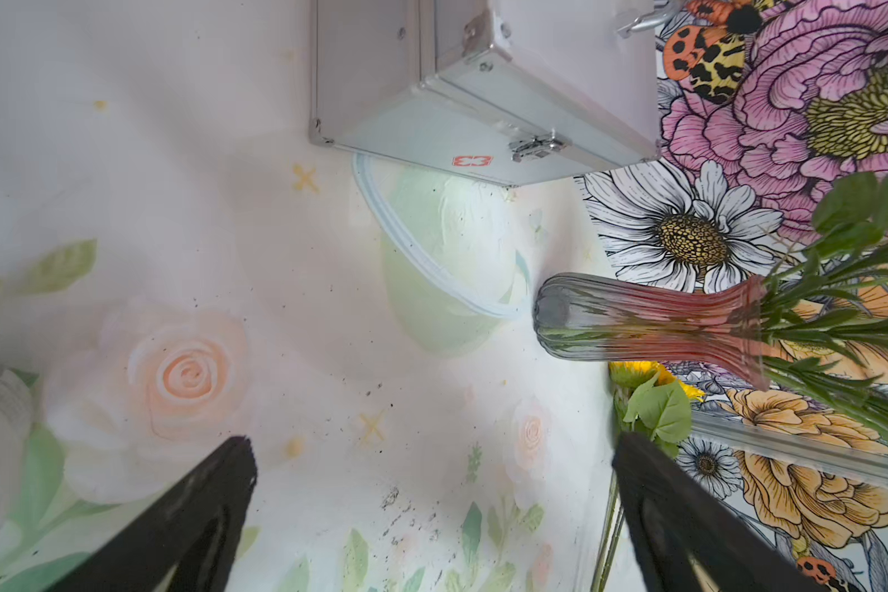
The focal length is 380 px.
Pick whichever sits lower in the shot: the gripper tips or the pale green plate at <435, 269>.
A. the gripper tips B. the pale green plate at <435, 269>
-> A.
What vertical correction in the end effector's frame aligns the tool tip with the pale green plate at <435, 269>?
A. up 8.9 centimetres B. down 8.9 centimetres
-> B.
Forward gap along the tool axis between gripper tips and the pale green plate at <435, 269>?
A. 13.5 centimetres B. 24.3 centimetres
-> B.
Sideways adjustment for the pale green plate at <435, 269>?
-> Left 0.3 centimetres
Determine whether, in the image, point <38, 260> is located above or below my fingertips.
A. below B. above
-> B.
